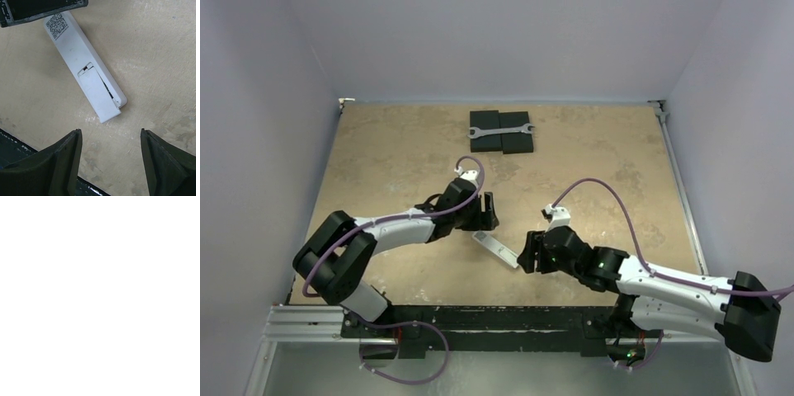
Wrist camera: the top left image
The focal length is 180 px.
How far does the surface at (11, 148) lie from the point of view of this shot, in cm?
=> 31.2 centimeters
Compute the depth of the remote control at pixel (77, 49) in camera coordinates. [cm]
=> 21.3 centimeters
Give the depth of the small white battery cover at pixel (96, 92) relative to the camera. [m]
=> 0.203 meters
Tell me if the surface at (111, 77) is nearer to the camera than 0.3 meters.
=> yes
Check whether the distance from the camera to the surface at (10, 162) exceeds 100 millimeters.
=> yes
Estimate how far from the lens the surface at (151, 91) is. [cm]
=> 19.4 centimeters
